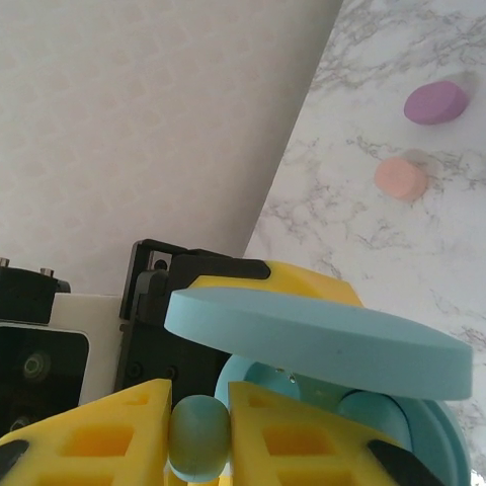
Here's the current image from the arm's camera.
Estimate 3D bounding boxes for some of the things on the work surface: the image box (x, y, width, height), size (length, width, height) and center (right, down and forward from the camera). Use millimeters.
- pink round object: [404, 81, 65, 45]; [54, 42, 26]; [211, -147, 459] mm
- pink round object: [375, 157, 52, 44]; [52, 39, 27]; [180, -72, 473] mm

